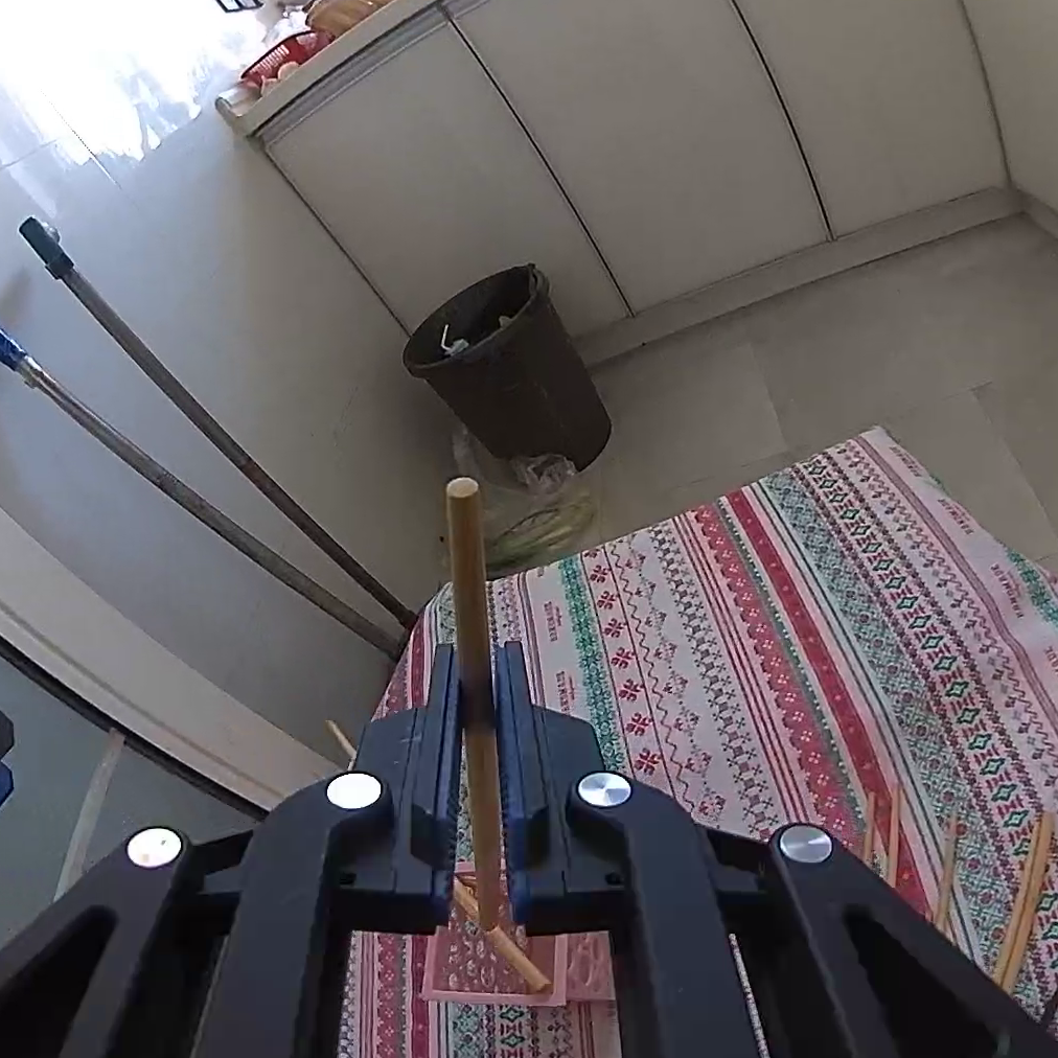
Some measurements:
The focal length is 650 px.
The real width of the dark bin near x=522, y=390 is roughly 0.216 meters.
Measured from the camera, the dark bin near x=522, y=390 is 0.948 meters away.
